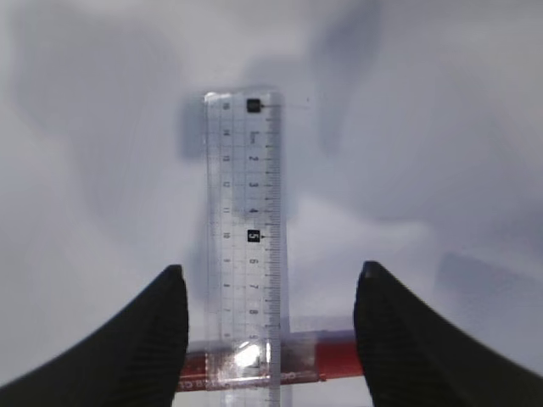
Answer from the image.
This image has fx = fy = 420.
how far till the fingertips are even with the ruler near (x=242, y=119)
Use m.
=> Estimated 0.056 meters.
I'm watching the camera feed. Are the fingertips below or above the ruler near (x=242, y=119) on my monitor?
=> The fingertips appear below the ruler near (x=242, y=119) in the 2D image.
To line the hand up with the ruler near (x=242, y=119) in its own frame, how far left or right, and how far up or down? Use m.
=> Shift 0.009 meters to the left and 0.031 meters up.
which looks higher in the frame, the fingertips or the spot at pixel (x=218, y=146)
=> The spot at pixel (x=218, y=146) is higher in the frame.
